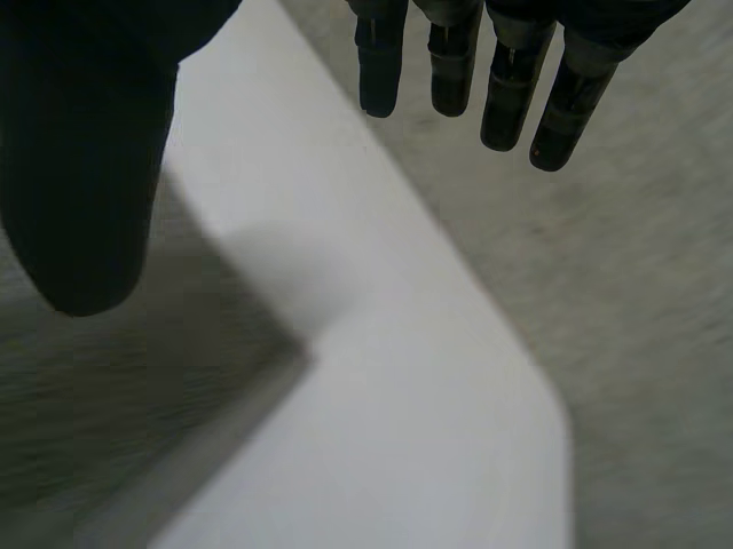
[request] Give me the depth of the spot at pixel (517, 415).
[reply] 53.7 cm
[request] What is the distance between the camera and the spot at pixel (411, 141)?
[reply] 61.7 cm
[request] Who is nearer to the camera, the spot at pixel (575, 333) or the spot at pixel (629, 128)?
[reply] The spot at pixel (629, 128)
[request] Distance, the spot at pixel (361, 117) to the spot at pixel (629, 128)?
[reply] 32.9 cm
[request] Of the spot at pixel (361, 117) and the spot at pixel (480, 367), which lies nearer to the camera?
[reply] The spot at pixel (480, 367)
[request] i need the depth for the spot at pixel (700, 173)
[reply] 50.5 cm
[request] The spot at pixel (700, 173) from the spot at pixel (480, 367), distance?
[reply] 33.2 cm
